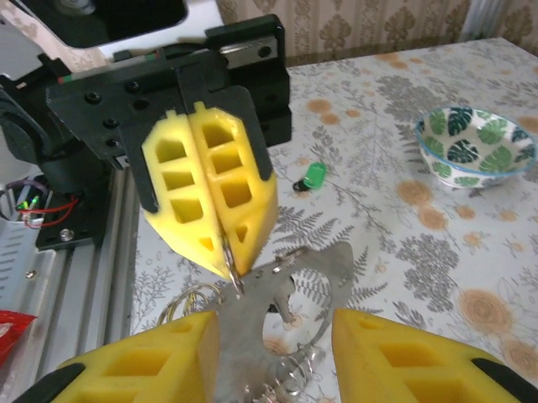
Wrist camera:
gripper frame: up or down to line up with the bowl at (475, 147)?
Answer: down
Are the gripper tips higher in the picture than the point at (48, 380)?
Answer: yes
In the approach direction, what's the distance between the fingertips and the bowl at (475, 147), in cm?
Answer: 32.6 cm
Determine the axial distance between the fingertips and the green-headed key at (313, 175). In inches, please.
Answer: 12.1 in
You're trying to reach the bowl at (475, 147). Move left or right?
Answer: right
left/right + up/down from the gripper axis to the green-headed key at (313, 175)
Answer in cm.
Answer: 5.3 cm to the right and 7.0 cm down
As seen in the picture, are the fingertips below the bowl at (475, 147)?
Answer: yes
